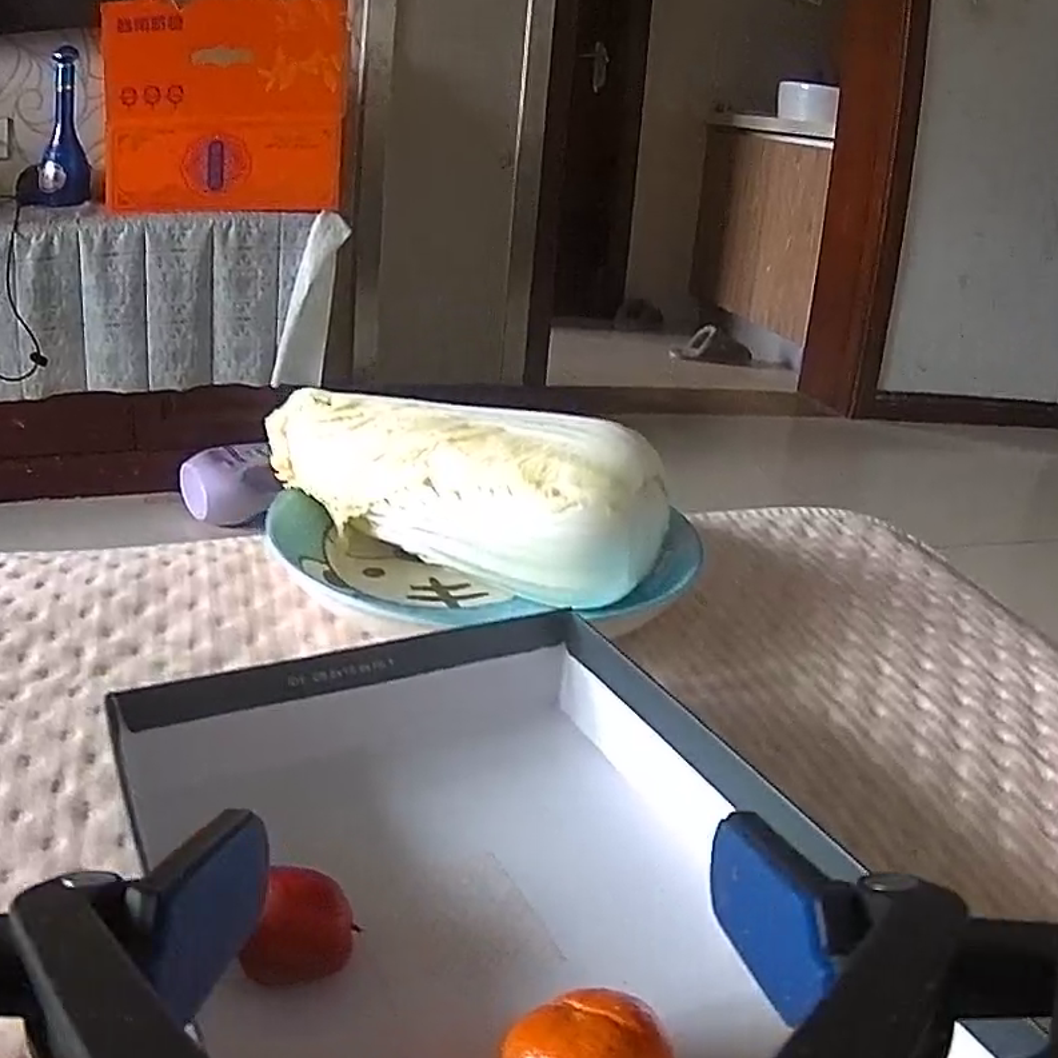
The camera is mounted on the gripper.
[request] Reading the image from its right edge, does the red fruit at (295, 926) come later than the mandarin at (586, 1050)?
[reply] yes
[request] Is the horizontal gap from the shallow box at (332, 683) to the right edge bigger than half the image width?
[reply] yes
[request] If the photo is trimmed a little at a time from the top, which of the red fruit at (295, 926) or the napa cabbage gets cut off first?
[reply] the napa cabbage
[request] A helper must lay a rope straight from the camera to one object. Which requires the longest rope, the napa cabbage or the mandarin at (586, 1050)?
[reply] the napa cabbage
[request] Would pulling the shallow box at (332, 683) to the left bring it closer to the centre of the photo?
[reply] no
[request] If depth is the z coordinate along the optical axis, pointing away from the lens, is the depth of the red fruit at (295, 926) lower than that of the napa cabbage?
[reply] yes
